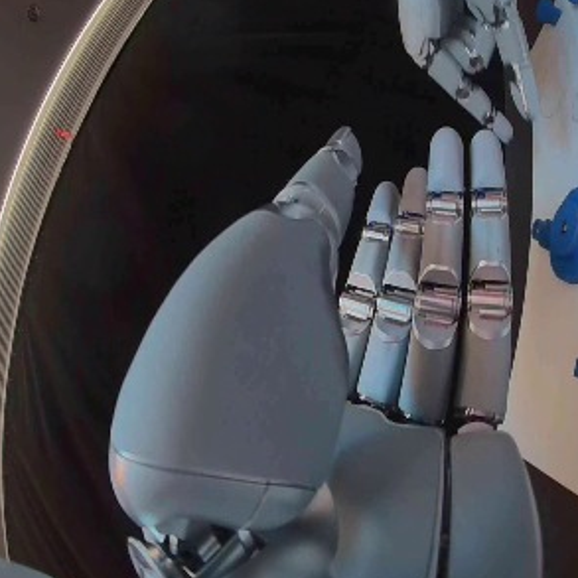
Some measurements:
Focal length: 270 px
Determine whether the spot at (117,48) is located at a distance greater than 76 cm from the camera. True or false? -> true
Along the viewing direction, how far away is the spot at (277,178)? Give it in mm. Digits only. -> 630
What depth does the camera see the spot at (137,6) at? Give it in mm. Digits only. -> 1025
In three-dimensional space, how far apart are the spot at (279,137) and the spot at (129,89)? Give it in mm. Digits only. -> 809
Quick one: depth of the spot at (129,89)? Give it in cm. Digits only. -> 91.4
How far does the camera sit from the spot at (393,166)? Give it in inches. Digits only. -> 21.7
